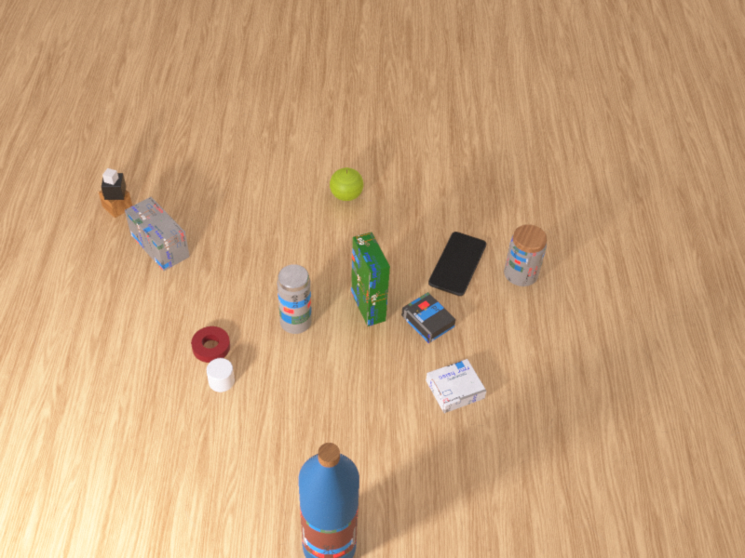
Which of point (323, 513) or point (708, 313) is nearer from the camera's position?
point (323, 513)

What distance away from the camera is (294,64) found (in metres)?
2.273

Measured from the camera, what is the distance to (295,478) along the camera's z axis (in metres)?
1.546

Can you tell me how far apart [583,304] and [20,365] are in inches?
43.03

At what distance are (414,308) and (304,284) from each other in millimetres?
244

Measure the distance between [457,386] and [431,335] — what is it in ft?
0.407

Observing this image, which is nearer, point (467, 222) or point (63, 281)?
point (63, 281)

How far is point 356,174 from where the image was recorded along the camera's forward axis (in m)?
1.937

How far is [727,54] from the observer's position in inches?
93.04

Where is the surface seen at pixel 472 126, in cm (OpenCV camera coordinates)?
(23.9, -36.5, 214.7)

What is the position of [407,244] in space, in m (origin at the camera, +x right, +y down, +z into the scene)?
(0.074, -0.074, 1.899)

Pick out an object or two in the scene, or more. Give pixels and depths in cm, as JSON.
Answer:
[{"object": "cylinder", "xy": [220, 375], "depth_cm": 162.4}, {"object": "box", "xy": [455, 386], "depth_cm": 164.4}]

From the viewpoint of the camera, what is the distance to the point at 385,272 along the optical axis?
1.645 m

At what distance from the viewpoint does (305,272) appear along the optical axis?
1.650 metres

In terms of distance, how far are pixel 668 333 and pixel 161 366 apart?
98.1 cm

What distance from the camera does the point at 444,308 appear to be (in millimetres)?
1758

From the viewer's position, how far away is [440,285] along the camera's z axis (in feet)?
5.967

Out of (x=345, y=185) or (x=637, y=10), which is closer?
(x=345, y=185)
